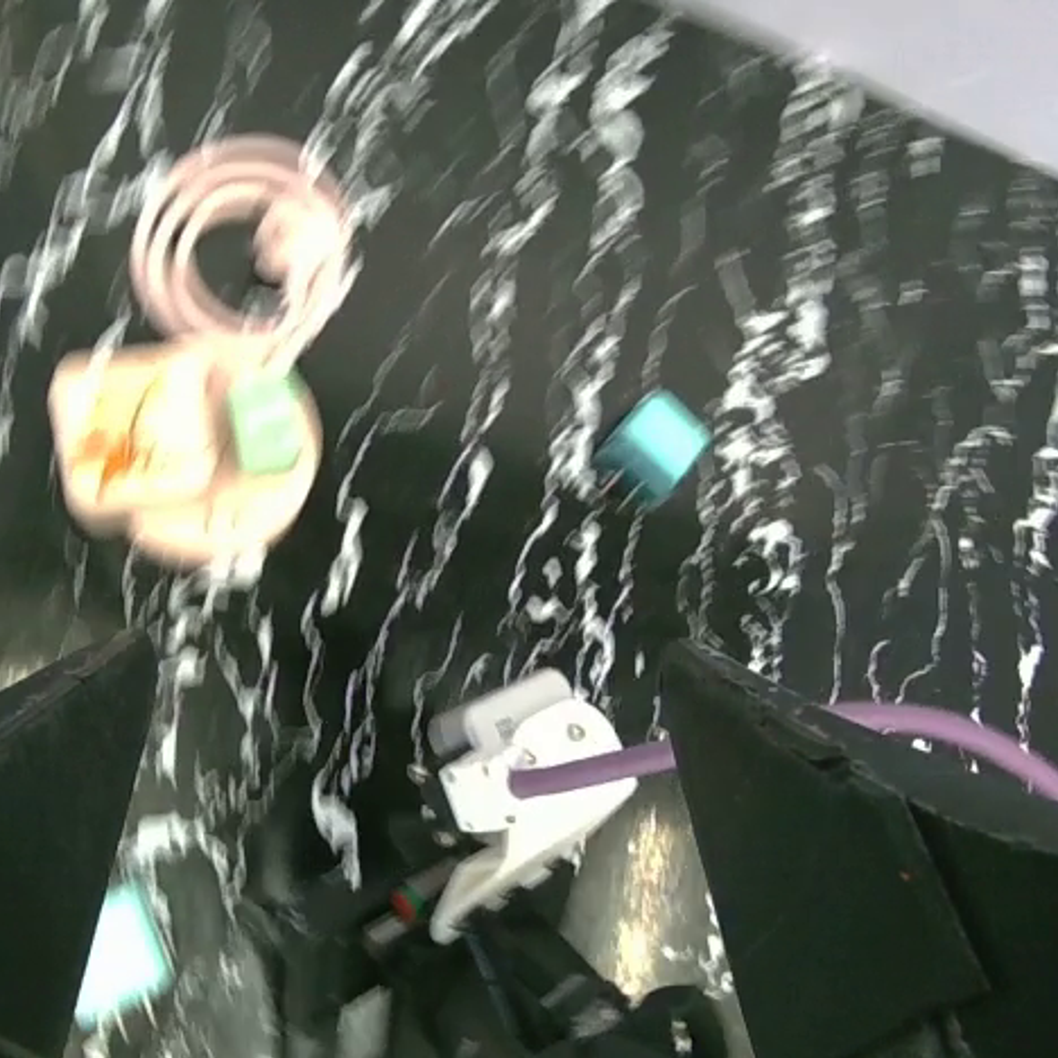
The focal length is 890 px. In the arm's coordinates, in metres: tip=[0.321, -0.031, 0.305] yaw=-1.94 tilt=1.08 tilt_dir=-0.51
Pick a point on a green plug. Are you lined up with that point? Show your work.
Green plug: at (263, 405)
Going straight down, the gripper lands at: (262, 704)
Error right in the image ≈ -0.012 m
Error up in the image ≈ 0.122 m
Image right, in the arm's axes = (cos(yaw), sin(yaw)) = (cos(-1.94), sin(-1.94)) = (-0.361, -0.933)
Image up, in the arm's axes = (-sin(yaw), cos(yaw)) = (0.933, -0.361)
Move = error right · image right + error up · image up = -0.012 · (-0.361, -0.933) + 0.122 · (0.933, -0.361) = (0.118, -0.033) m
Target = tip + move = (0.321, -0.031) + (0.118, -0.033) = (0.439, -0.064) m
Distance to move = √(0.118² + (-0.033)²) = 0.123 m
Lined up (within 0.02 m)? 0.123 ≥ 0.02, so no
